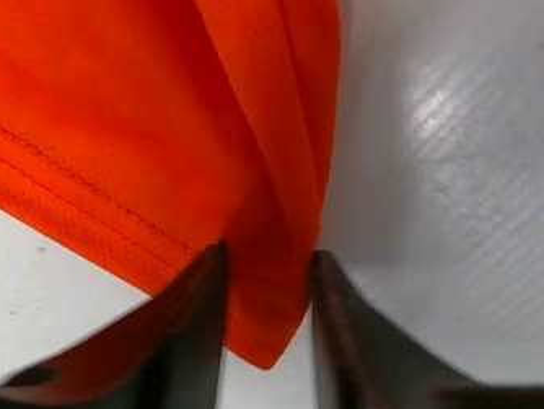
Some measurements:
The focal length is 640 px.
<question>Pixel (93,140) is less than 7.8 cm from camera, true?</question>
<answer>No</answer>
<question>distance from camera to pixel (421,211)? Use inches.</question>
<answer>Around 5.9 in</answer>
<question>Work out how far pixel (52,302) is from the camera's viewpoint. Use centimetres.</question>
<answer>Around 17.1 cm</answer>
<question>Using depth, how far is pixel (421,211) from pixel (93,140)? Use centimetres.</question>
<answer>Around 7.9 cm</answer>
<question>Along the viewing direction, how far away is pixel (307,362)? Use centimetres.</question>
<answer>Around 17.0 cm</answer>
